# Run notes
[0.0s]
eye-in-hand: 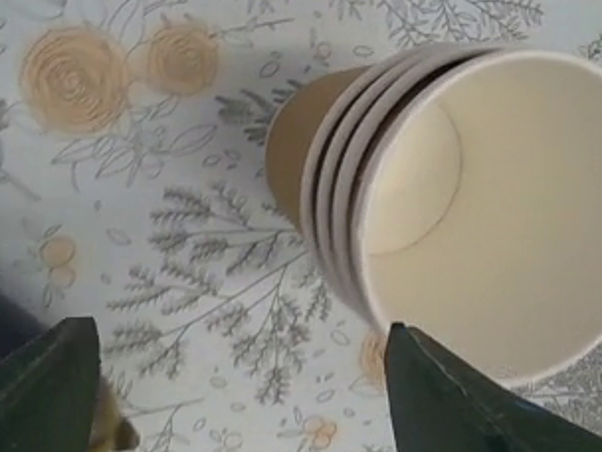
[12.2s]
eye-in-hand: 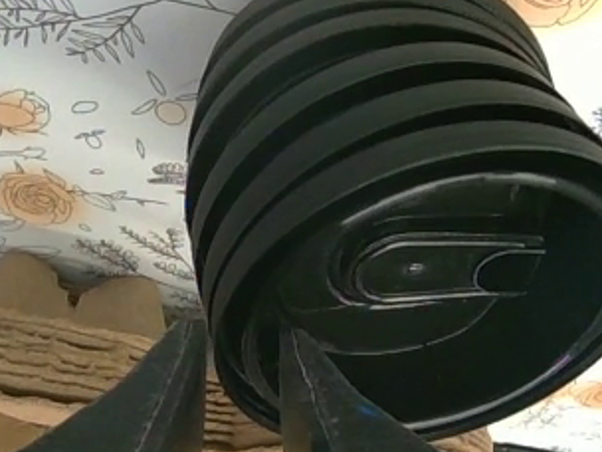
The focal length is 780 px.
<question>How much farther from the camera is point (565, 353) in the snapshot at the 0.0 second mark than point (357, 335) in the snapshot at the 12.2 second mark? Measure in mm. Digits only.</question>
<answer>49</answer>
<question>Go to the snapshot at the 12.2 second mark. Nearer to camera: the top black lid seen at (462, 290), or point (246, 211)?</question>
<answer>point (246, 211)</answer>
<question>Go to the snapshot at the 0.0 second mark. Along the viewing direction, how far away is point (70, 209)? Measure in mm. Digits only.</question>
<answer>293</answer>
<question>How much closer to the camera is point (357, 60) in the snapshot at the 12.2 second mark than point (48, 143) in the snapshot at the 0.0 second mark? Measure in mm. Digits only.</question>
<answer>141</answer>
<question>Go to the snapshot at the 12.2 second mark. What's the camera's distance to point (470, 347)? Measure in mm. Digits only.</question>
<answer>174</answer>
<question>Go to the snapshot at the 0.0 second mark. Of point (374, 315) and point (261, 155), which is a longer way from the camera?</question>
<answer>point (261, 155)</answer>
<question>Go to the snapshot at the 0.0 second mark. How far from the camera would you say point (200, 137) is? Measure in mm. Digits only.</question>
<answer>303</answer>
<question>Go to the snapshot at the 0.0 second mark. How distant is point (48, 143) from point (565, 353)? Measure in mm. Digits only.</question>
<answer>192</answer>
